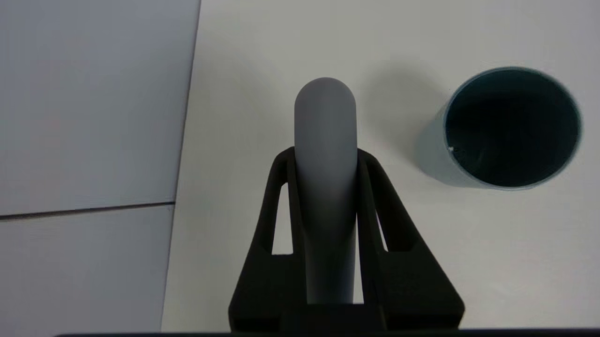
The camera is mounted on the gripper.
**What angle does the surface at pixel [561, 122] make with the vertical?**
7°

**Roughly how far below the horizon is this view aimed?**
77°

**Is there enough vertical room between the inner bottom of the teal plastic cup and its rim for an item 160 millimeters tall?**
no

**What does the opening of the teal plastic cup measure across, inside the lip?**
68 millimeters

